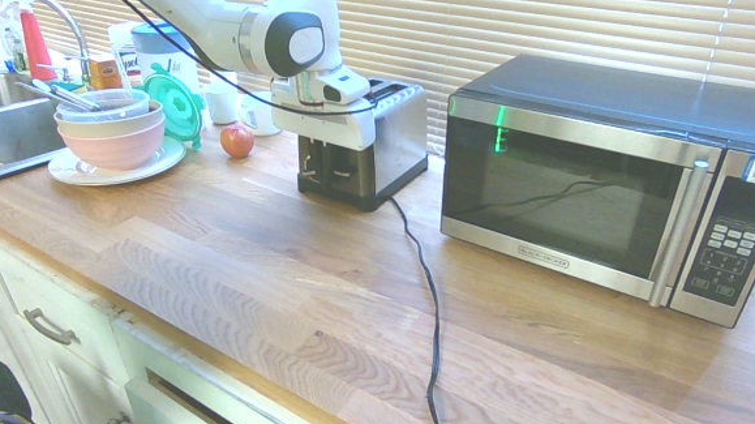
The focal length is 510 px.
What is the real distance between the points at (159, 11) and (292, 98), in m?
0.25
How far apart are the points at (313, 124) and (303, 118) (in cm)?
2.3
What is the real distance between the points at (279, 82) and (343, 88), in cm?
16.0
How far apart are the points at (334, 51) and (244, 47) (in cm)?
14.2
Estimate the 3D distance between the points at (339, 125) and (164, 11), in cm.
28.6
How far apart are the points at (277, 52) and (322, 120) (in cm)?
17.7
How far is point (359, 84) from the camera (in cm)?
77.3
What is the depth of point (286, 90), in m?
0.84
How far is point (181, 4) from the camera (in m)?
0.65
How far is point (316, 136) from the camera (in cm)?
85.0
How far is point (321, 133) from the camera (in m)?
0.84
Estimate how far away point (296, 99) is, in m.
0.83
